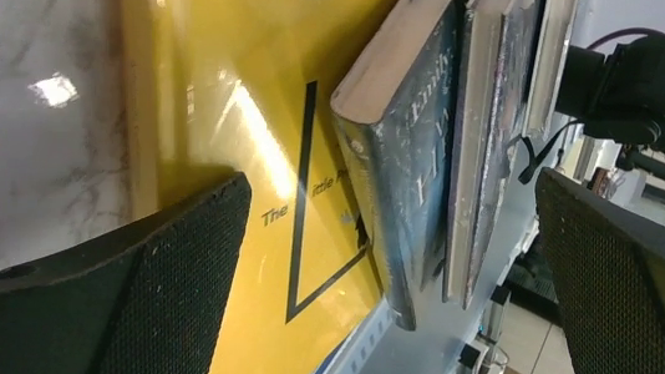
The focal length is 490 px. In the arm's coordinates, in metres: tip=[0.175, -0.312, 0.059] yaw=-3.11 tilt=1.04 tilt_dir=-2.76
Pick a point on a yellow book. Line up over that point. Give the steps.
Yellow book: at (252, 5)
Spot straight below the gripper: (291, 141)
Gap right in the picture ≈ -0.008 m
Gap up in the picture ≈ 0.050 m
Picture right, in the arm's axes = (cos(yaw), sin(yaw)) = (cos(-3.11), sin(-3.11)) = (-1.000, -0.032)
Picture up, in the arm's axes = (-sin(yaw), cos(yaw)) = (0.032, -1.000)
Move = gap right * picture right + gap up * picture up = -0.008 * (-1.000, -0.032) + 0.050 * (0.032, -1.000) = (0.010, -0.050) m
New position = tip + move = (0.175, -0.312) + (0.010, -0.050) = (0.185, -0.362) m
Distance to move = sqrt(0.010^2 + (-0.050)^2) = 0.051 m
Already lined up (within 0.02 m)? 0.051 >= 0.02, so no
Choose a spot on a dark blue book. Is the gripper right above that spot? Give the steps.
Dark blue book: at (392, 105)
Spot straight below the gripper: (291, 141)
Gap right in the picture ≈ 0.017 m
Gap up in the picture ≈ 0.014 m
Picture right, in the arm's axes = (cos(yaw), sin(yaw)) = (cos(-3.11), sin(-3.11)) = (-1.000, -0.032)
Picture up, in the arm's axes = (-sin(yaw), cos(yaw)) = (0.032, -1.000)
Move = gap right * picture right + gap up * picture up = 0.017 * (-1.000, -0.032) + 0.014 * (0.032, -1.000) = (-0.017, -0.015) m
New position = tip + move = (0.175, -0.312) + (-0.017, -0.015) = (0.158, -0.327) m
Distance to move = sqrt((-0.017)^2 + (-0.015)^2) = 0.023 m
Lined up (within 0.02 m)? 0.023 >= 0.02, so no
